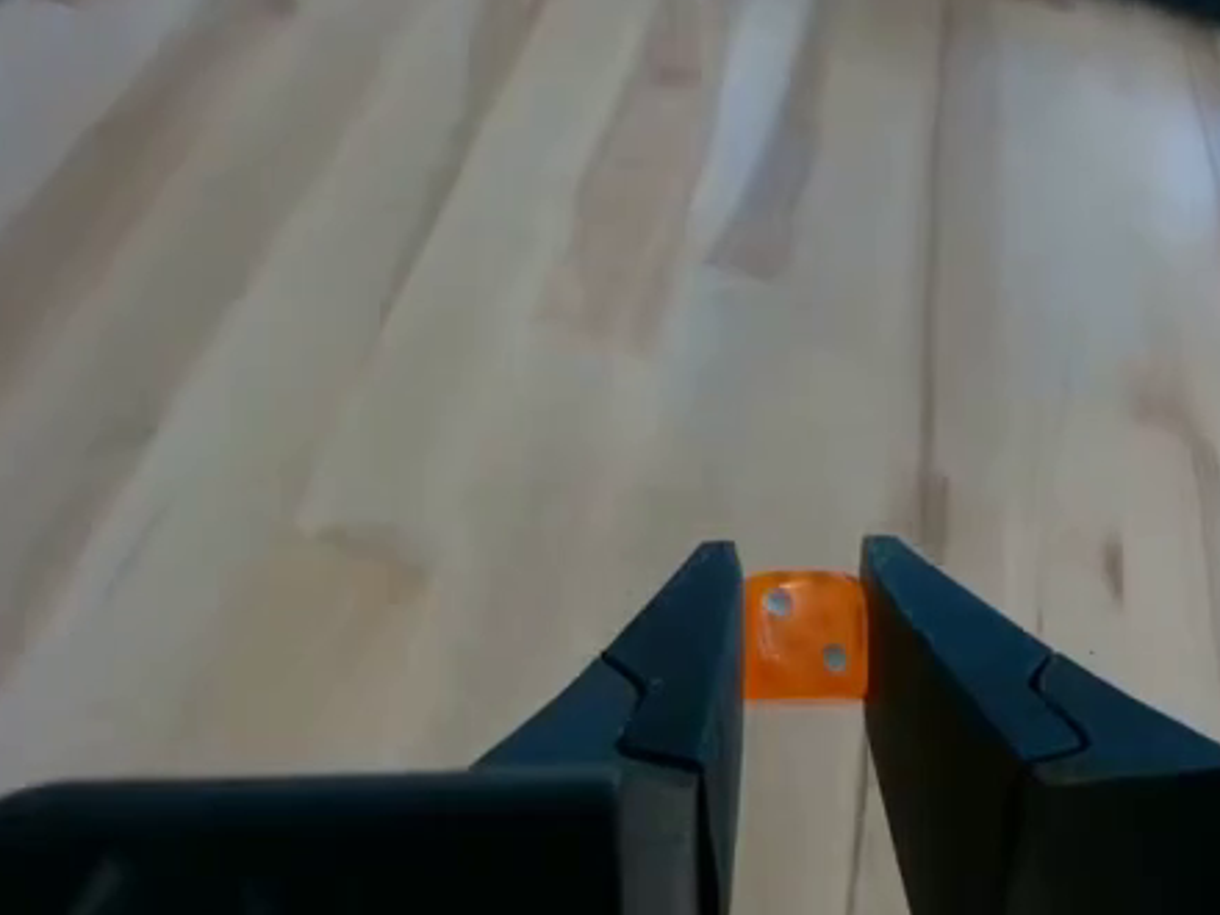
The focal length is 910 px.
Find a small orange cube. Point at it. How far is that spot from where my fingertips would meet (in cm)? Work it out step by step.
Where the fingertips would meet: at (818, 594), depth ~ 10.9 cm
Small orange cube: at (802, 636), depth ~ 9.7 cm
Ahead = object depth - fingertip depth = 9.7 - 10.9 = -1.2 cm
Right of the fingertips ~ -0.3 cm
Down from the fingertips ~ 0.2 cm
Distance = sqrt(ahead**2 + right**2 + down**2) = sqrt((-1.2)**2 + (-0.3)**2 + 0.2**2) = 1.3 cm
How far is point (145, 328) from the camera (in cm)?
28.1
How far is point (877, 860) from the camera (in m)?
0.243
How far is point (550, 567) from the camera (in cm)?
26.7
